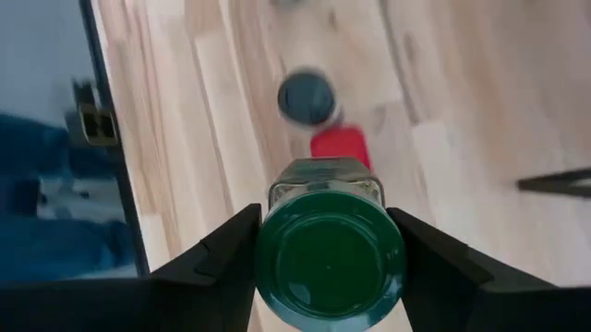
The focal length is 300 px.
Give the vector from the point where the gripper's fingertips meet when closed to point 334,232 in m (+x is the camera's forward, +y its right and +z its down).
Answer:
(-0.028, 0.000, -0.001)

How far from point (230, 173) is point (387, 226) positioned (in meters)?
0.307

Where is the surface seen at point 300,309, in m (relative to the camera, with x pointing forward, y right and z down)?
(0.085, 0.001, 0.040)

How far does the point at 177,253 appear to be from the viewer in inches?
15.33

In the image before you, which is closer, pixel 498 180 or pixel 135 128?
pixel 498 180

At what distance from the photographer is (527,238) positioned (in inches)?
11.54

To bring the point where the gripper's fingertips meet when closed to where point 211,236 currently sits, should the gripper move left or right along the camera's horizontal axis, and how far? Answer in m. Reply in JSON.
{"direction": "left", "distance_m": 0.033}

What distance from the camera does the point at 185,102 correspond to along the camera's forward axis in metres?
0.384

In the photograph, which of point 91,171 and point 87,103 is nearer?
point 87,103

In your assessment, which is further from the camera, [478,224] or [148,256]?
[148,256]

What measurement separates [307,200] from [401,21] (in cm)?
31.0

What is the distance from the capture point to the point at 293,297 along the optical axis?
85mm

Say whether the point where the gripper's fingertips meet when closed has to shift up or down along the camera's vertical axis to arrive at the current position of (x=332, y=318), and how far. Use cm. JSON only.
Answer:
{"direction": "down", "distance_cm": 2.4}

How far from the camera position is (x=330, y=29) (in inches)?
13.30

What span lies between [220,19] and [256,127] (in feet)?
0.473

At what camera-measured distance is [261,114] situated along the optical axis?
0.359 metres

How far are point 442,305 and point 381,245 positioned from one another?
0.020 m

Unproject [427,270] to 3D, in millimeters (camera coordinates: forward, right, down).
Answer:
(76, 33, 26)

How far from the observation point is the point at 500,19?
0.973 ft

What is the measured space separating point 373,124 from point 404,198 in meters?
0.087

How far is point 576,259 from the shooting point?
0.284 m

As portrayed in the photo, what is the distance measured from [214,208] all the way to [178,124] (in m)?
0.120

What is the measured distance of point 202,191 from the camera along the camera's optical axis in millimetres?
379

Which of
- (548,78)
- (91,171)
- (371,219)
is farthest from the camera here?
(91,171)

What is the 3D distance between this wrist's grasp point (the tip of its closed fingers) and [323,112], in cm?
13.5

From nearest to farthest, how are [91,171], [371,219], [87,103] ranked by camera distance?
[371,219] → [87,103] → [91,171]

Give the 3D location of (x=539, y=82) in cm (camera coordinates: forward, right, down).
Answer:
(28.9, 23.8, -8.5)
